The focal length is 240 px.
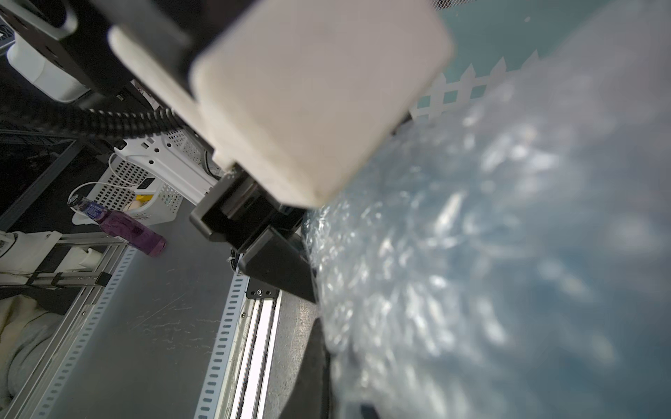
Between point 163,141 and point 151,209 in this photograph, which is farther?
point 151,209

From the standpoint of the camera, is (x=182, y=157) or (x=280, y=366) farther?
(x=280, y=366)

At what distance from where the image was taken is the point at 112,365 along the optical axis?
49.0 cm

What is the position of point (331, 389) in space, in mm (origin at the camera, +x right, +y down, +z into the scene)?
(0, 49, 66)

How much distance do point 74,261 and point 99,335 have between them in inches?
11.95

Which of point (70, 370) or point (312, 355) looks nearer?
point (312, 355)

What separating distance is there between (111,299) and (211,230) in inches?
28.59

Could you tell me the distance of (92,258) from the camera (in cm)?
67.3

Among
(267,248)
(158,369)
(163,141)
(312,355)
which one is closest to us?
(312,355)

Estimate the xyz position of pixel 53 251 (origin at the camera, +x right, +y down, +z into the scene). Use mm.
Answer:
(-842, 138, 711)

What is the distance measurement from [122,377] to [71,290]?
36.3 centimetres

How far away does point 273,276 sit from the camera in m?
0.096

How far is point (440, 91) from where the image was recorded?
0.557 m

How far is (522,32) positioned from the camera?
457 millimetres

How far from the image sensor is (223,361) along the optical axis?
1.448 ft

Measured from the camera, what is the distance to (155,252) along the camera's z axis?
0.624m

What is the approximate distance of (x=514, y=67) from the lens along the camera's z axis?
50.9 cm

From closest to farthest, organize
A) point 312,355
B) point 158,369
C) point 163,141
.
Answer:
point 312,355
point 163,141
point 158,369

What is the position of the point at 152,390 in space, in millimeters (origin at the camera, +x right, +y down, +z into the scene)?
(-337, 332, 444)

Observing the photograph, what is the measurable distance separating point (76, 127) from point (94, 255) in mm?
860

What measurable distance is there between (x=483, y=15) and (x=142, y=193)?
3.180ft

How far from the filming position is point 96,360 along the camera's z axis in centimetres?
50.4

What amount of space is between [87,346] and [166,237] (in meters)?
0.262
